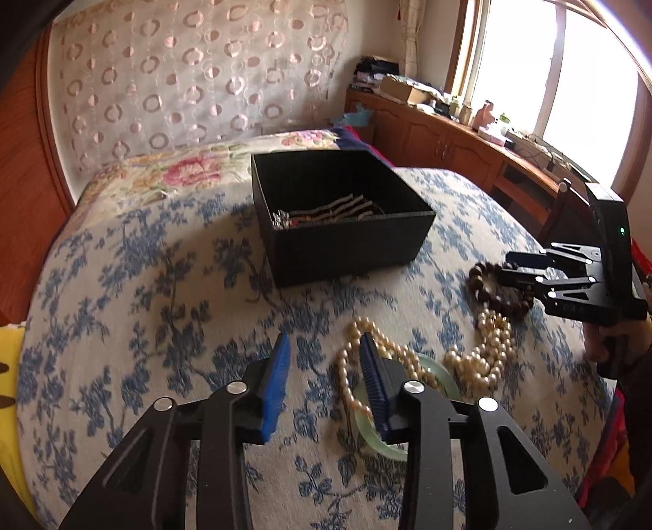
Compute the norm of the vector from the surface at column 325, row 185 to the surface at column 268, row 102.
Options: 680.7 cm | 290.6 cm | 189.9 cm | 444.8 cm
189.9 cm

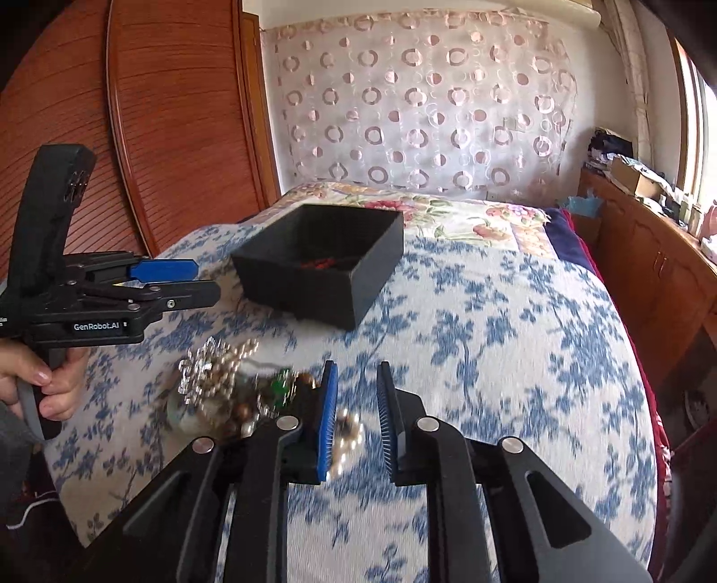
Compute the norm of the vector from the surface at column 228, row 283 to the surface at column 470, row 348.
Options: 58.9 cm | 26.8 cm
26.8 cm

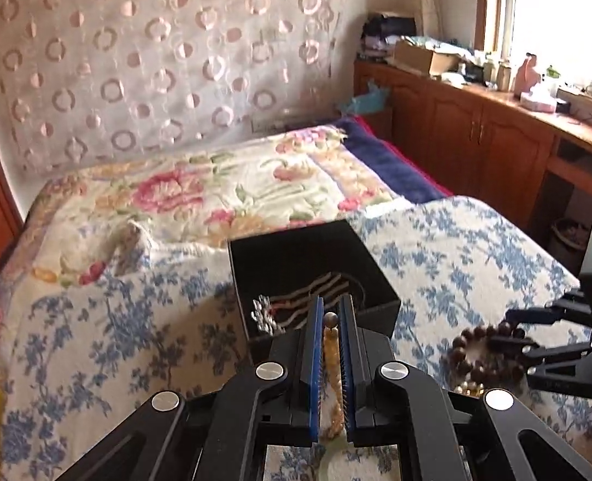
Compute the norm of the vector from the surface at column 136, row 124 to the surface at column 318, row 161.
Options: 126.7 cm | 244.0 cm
126.7 cm

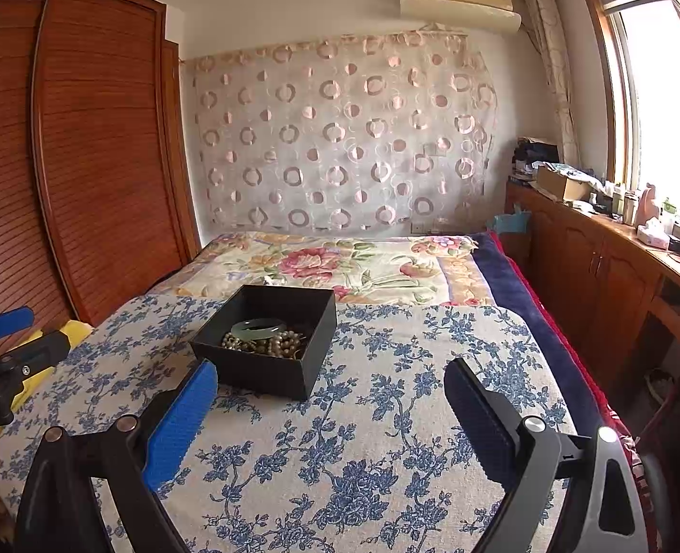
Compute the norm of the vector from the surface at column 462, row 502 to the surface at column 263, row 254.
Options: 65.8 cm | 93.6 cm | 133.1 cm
133.1 cm

